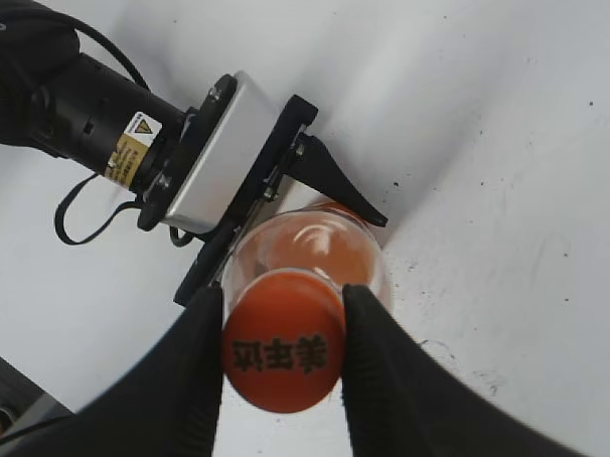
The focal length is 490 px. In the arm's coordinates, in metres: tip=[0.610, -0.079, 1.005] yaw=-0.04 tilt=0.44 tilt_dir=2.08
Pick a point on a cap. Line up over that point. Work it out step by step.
Cap: pixel (283, 340)
Going straight down, the gripper lands at: (285, 326)
Error right in the image ≈ 0.004 m
Error up in the image ≈ 0.002 m
Image right, in the arm's axes = (cos(yaw), sin(yaw)) = (cos(-0.04), sin(-0.04)) = (0.999, -0.040)
Image up, in the arm's axes = (-sin(yaw), cos(yaw)) = (0.040, 0.999)
Move = error right · image right + error up · image up = 0.004 · (0.999, -0.040) + 0.002 · (0.040, 0.999) = (0.004, 0.002) m
New position = tip + move = (0.610, -0.079) + (0.004, 0.002) = (0.614, -0.077) m
Distance to move = √(0.004² + 0.002²) = 0.004 m
Lined up already (within 0.02 m)? 0.004 < 0.02, so yes
